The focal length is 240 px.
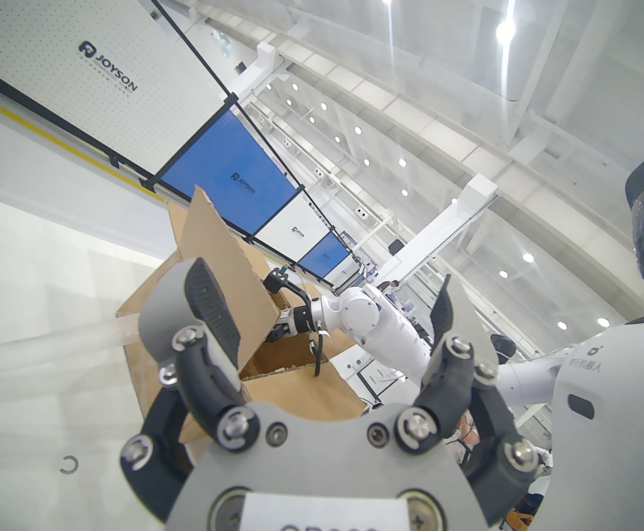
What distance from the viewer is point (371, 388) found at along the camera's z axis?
3.143 metres

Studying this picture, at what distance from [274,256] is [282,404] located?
3949 mm

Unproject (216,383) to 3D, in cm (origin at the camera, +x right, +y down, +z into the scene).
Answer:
(-3.3, 3.5, 6.9)

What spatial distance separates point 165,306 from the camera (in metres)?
0.081

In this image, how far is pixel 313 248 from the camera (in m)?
4.668

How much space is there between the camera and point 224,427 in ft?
0.186

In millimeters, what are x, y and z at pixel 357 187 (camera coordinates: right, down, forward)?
(869, -2326, 7135)

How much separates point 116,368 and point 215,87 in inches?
94.83

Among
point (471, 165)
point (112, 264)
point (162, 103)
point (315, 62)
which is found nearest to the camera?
point (112, 264)

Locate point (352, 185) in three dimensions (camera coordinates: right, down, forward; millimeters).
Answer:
(735, -2400, 7132)

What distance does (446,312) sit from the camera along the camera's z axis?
0.102 metres

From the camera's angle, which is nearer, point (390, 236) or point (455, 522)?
point (455, 522)

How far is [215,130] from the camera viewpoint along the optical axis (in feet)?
7.205

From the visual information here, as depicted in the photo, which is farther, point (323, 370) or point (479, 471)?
point (323, 370)

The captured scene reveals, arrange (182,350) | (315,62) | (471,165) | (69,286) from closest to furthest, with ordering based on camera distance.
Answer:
(182,350)
(69,286)
(471,165)
(315,62)

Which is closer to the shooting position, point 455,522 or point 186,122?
point 455,522

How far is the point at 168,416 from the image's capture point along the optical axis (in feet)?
0.231

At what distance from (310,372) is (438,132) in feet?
19.230

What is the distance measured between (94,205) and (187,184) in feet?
3.457

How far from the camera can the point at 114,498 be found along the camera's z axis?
0.736ft

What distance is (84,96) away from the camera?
58.93 inches

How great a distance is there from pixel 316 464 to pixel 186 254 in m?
0.355

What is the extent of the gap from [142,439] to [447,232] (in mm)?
5482
